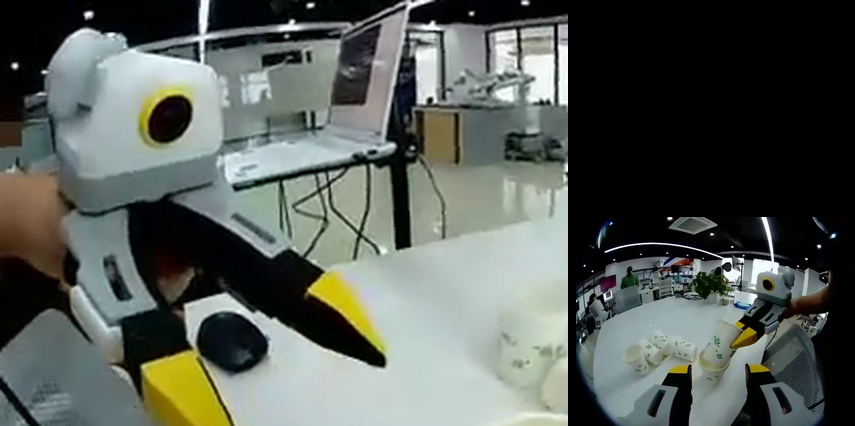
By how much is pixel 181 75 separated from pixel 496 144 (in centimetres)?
501.3

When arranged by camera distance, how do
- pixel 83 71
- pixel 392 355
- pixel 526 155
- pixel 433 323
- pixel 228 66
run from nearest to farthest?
pixel 83 71 < pixel 392 355 < pixel 433 323 < pixel 526 155 < pixel 228 66

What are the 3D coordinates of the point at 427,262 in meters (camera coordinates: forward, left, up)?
(0.595, -0.207, -0.072)

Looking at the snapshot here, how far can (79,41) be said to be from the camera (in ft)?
0.561

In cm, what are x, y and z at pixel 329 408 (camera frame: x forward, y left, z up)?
(33.7, -3.4, -16.6)

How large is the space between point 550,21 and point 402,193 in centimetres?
543.9

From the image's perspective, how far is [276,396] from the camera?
0.365 m

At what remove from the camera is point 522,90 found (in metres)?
4.430

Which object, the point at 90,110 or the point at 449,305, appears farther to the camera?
the point at 449,305

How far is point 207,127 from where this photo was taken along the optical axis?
0.643 ft

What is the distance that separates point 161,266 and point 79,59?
110 mm

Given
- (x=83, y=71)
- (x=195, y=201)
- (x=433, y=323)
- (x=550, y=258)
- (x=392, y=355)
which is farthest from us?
(x=550, y=258)

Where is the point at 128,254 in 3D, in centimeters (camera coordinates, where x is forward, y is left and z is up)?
(17.2, 6.6, -1.5)

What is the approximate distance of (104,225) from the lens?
179mm

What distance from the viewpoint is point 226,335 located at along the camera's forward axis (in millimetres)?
444

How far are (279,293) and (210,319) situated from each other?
0.306 meters

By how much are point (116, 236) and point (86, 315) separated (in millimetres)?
39

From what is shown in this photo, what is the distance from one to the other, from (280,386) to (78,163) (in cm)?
29.0

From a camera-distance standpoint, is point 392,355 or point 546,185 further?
point 546,185

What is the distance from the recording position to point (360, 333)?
7.04 inches

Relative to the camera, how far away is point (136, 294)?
0.157m

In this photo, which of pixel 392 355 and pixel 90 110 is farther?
pixel 392 355

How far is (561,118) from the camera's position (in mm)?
4158
